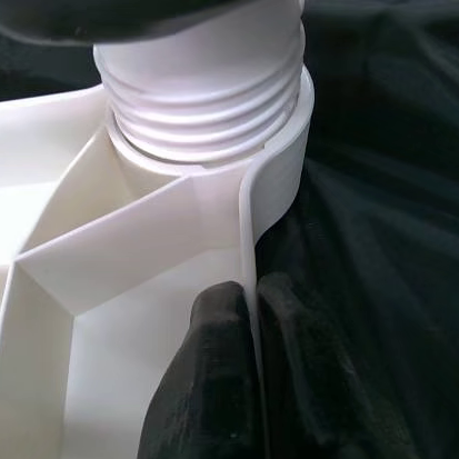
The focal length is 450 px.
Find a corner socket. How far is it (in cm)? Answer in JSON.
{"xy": [211, 105], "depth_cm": 9.9}
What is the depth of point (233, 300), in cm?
8.1
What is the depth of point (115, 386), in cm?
12.9
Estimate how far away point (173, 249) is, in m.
0.138
